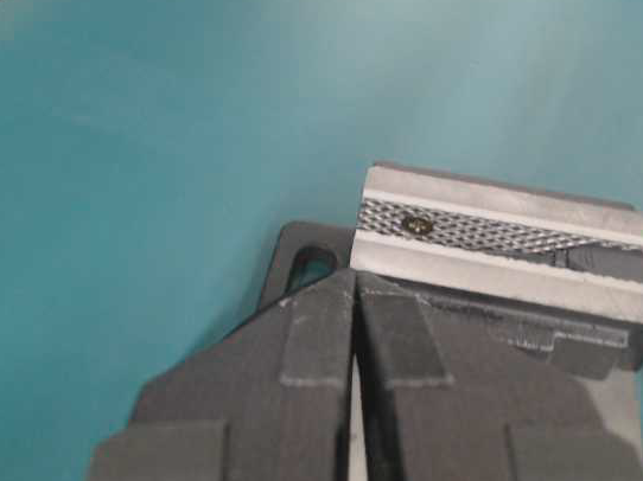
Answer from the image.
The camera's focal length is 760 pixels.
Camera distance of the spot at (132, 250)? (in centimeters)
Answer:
Roughly 31.0 cm.
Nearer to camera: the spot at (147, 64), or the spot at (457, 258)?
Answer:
The spot at (457, 258) is closer.
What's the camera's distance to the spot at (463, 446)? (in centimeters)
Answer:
7.7 cm, roughly.
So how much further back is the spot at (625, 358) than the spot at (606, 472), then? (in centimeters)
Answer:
17.7 cm farther.
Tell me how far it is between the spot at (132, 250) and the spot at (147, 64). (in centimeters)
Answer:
~13.0 cm
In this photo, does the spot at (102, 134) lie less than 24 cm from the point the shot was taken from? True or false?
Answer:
false
